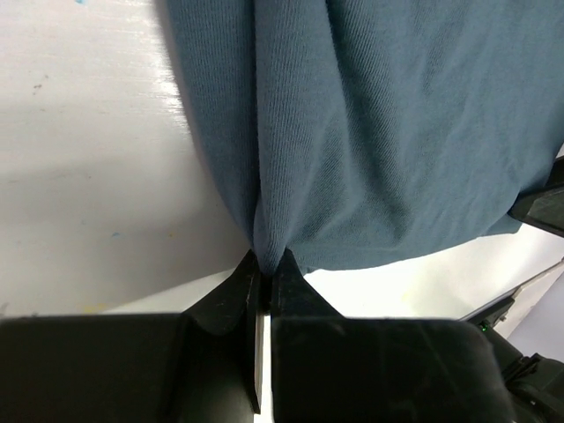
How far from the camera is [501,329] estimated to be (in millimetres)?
626

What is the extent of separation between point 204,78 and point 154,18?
1.8 centimetres

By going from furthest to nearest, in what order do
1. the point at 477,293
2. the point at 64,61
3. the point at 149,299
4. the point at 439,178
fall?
1. the point at 477,293
2. the point at 439,178
3. the point at 149,299
4. the point at 64,61

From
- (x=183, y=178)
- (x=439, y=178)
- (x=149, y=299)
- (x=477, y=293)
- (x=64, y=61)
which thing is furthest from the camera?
(x=477, y=293)

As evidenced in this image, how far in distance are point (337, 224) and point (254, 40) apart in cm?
7.8

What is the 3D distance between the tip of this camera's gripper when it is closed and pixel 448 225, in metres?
0.11

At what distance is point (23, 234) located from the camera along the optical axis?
9.3cm

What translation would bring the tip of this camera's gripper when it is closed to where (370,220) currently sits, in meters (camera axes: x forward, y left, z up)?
(0.005, -0.044, 0.014)

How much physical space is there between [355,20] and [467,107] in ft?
0.26

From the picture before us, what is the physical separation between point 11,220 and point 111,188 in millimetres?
25

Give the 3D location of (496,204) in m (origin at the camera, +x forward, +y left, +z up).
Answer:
(0.202, -0.125, 0.007)

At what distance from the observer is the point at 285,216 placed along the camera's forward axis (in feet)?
0.40

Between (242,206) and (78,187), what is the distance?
50mm

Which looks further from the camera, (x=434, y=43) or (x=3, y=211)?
(x=434, y=43)

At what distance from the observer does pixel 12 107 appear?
0.07 m

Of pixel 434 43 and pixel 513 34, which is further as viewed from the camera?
pixel 513 34

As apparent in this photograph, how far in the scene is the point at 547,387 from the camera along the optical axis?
1.259 ft

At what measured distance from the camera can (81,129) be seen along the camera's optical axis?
0.09 m

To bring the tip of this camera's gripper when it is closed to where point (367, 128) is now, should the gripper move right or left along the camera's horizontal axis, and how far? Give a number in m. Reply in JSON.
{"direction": "right", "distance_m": 0.036}

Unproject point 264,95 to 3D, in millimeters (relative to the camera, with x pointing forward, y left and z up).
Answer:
(101, 6, 35)

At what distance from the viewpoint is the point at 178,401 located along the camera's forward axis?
0.147 feet

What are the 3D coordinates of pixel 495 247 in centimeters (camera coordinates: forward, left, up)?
(33.1, -20.5, -3.0)

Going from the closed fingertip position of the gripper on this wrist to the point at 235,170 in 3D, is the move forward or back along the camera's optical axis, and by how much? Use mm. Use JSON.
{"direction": "back", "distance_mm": 36}

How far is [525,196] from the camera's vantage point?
0.666 ft

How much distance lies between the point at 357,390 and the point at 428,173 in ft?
0.47

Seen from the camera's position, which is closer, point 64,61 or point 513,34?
point 64,61

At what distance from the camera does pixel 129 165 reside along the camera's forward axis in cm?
9.7
